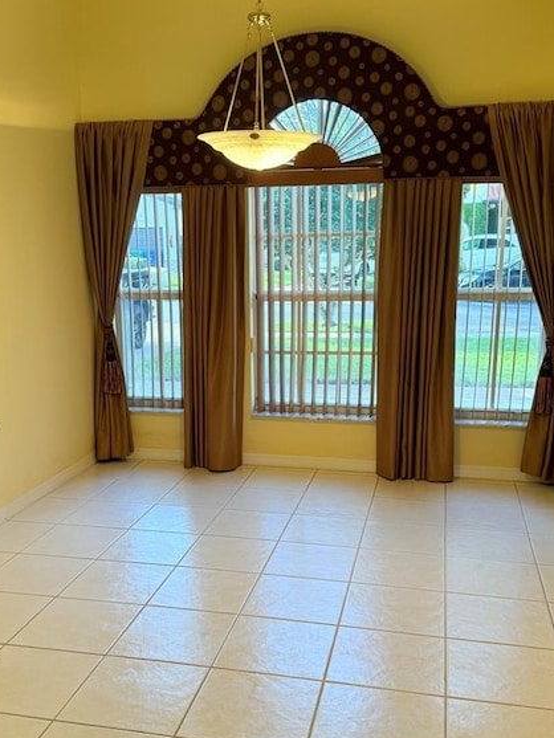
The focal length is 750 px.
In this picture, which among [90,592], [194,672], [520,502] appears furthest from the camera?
[520,502]

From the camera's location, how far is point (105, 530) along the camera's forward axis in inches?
162

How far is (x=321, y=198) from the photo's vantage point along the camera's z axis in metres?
5.12

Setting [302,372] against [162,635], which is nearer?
[162,635]

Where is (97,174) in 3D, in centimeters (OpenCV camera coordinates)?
(-122, -131, 516)

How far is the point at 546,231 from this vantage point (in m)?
4.67

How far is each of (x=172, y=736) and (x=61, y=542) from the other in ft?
6.05

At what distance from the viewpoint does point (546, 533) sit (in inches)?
162

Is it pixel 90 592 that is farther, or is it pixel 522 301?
pixel 522 301

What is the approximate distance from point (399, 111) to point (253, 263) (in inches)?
52.6

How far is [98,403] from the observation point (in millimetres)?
5397

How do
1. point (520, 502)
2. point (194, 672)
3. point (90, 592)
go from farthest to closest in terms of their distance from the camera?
point (520, 502), point (90, 592), point (194, 672)

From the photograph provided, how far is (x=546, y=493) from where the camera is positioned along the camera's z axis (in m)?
4.79

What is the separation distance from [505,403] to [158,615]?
295cm

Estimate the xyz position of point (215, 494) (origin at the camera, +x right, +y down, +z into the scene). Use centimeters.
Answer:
(-40, 81, 477)

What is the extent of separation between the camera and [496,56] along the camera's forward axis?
4.77 m

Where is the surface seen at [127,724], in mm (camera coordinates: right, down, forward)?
(-486, 1158, 2353)

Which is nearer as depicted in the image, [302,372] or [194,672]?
[194,672]

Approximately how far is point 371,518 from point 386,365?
114cm

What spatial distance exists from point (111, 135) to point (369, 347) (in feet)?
7.37

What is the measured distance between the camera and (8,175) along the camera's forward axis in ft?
14.1

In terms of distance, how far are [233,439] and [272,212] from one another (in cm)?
158

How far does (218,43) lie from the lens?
199 inches
